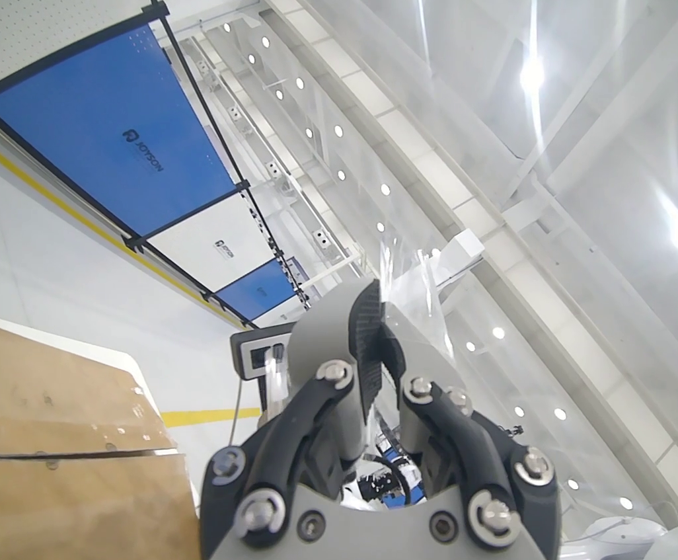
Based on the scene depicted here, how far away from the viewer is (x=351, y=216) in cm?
704.3

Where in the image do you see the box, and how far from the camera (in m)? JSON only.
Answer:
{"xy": [47, 457], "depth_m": 0.213}

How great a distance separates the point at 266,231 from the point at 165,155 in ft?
4.48

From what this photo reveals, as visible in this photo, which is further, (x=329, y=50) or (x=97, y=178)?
(x=329, y=50)

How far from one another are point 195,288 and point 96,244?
1540 millimetres

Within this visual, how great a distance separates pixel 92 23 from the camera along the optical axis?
1.68m

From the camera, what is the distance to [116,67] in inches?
74.28

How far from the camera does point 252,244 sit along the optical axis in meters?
3.75

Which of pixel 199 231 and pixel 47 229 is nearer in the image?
pixel 47 229

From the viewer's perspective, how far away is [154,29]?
1.90 meters

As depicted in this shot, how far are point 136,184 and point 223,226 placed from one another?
0.89m

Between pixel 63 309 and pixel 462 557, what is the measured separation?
2087mm

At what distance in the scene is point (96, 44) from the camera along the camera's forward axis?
175.8 centimetres

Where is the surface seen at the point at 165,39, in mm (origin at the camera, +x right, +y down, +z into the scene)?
(-1011, -1396, 1963)

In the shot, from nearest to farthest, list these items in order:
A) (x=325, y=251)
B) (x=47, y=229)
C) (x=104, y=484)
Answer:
(x=104, y=484) → (x=47, y=229) → (x=325, y=251)

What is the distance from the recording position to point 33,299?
147.3cm

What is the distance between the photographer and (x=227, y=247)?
11.723ft

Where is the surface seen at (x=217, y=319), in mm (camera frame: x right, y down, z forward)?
(-1466, 476, 3981)
